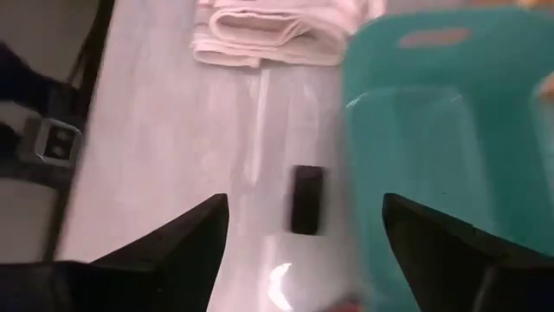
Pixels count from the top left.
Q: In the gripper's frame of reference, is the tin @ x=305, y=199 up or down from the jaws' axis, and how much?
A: 0.101 meters down
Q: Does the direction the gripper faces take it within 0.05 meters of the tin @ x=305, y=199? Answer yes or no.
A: no
